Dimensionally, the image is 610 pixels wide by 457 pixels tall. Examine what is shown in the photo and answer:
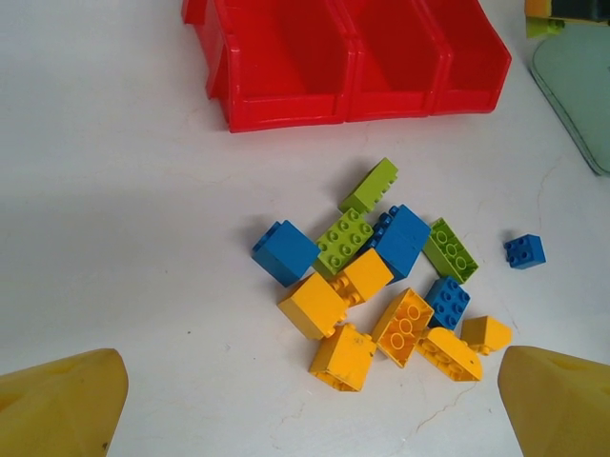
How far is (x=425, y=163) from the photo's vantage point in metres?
0.44

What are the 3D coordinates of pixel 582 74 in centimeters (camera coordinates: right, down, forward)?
(42.4, -23.4, 56.6)

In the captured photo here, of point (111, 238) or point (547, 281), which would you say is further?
point (547, 281)

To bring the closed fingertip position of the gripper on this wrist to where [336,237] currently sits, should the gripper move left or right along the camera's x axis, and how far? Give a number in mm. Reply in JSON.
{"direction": "right", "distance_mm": 26}

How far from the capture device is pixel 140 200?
0.29 metres

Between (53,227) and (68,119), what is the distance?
0.295ft

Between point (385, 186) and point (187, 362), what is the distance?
22.9 cm

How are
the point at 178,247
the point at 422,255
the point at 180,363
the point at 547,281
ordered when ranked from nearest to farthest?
the point at 180,363 → the point at 178,247 → the point at 422,255 → the point at 547,281

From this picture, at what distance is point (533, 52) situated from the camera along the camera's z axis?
65.8 cm

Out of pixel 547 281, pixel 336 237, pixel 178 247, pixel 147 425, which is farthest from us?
pixel 547 281

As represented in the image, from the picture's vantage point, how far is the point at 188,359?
26.2 centimetres

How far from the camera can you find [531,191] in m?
0.50

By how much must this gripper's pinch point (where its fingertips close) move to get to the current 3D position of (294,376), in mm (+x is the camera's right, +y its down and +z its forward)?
(-10, 79, 193)

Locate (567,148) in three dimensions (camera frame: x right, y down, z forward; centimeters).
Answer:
(41.6, -12.7, 58.8)

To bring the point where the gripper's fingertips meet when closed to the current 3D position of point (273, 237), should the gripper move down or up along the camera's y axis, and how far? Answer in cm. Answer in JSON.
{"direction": "up", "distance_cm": 2.8}

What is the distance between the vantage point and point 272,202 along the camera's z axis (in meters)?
0.34

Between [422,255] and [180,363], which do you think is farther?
[422,255]

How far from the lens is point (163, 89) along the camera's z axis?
33.2 centimetres

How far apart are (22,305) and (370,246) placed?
0.842 ft

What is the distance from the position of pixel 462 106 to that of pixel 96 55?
15.50 inches

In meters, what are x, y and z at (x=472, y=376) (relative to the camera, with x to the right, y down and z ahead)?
(0.144, 0.128, 0.320)

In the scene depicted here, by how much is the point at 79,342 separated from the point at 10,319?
0.137 ft

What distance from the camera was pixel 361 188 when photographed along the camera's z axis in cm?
34.3

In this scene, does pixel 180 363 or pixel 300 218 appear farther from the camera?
pixel 300 218

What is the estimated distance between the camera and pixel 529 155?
0.54 metres

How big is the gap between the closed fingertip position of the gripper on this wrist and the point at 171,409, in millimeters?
197

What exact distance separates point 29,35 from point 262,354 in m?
0.32
